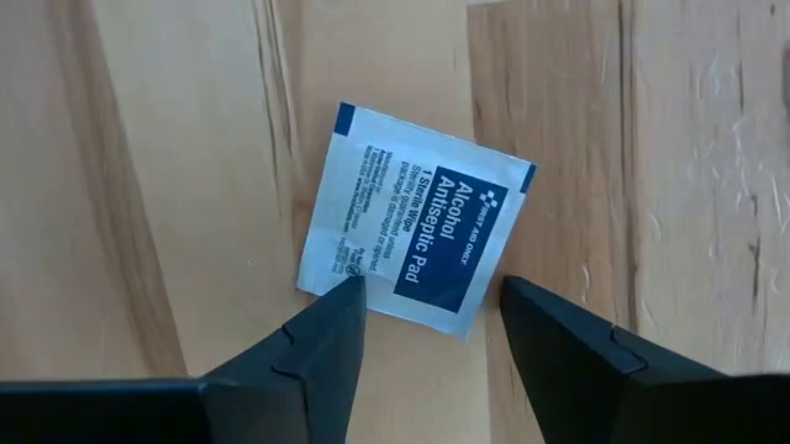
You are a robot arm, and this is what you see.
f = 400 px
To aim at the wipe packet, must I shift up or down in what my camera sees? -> up
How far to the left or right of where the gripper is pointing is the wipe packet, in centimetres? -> 0.8 left
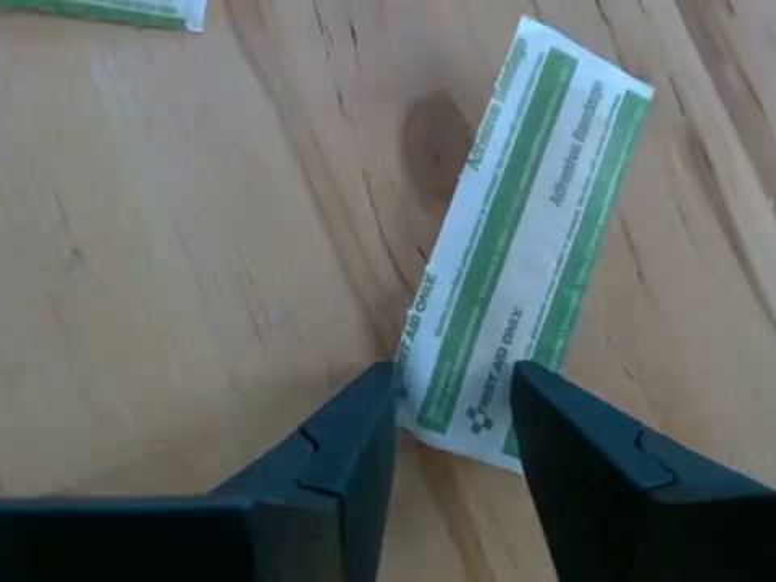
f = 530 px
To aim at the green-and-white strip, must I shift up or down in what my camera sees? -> up
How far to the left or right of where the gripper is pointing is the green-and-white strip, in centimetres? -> 1.3 right
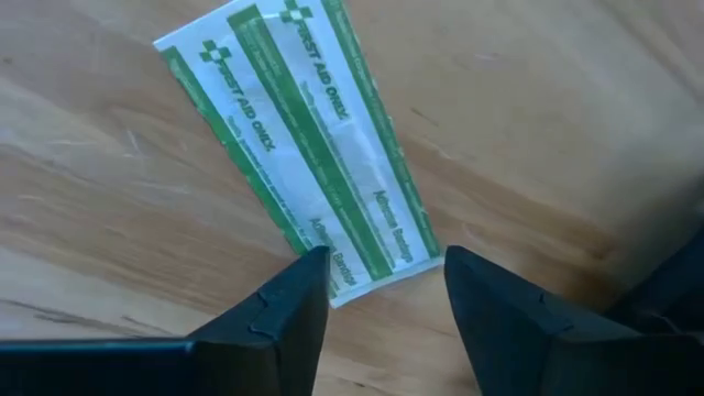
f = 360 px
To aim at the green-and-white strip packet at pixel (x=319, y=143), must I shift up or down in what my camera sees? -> up
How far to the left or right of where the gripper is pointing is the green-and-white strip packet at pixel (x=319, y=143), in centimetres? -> 2.1 left
